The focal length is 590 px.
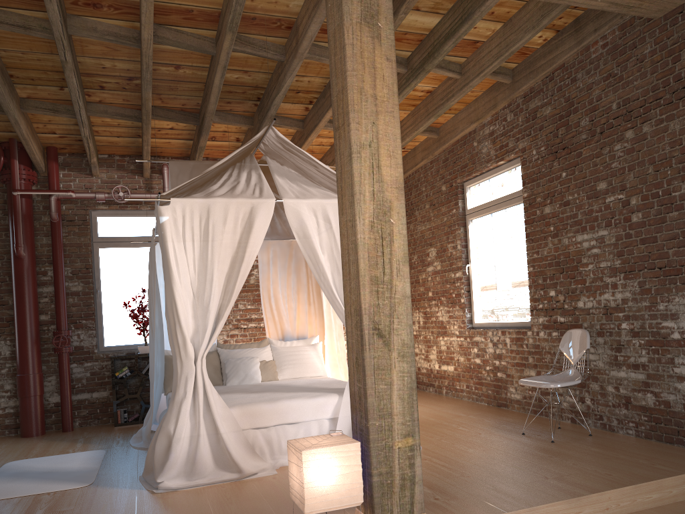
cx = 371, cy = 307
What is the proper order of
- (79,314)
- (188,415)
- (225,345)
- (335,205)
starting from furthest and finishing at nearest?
(79,314) > (225,345) > (335,205) > (188,415)

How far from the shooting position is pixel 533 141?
19.1ft

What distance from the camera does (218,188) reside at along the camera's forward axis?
4.68m

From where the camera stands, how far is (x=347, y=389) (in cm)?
490

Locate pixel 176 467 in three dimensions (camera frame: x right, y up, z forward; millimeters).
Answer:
(-1400, -1148, 4252)

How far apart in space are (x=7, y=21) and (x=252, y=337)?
15.1 feet

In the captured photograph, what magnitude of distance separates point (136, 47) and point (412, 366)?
360 centimetres

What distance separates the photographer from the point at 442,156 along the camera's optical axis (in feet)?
24.8

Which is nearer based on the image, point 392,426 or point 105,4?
point 392,426

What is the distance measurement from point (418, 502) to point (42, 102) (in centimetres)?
536

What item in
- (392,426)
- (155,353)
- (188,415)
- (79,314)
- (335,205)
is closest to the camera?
(392,426)

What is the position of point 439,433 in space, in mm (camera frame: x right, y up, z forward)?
(629, -1162, 5476)

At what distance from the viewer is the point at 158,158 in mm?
7650

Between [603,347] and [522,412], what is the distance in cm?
145

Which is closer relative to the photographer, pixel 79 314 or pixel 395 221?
pixel 395 221

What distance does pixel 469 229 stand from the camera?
283 inches

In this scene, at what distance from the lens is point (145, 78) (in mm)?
4961

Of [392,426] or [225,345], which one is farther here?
[225,345]

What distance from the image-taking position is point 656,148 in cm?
446

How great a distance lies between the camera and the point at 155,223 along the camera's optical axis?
5331 mm

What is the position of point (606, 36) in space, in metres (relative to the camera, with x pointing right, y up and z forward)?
(1.92, 2.24, 4.86)

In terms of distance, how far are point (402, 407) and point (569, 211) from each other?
3145 mm

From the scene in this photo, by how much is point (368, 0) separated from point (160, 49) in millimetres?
2683
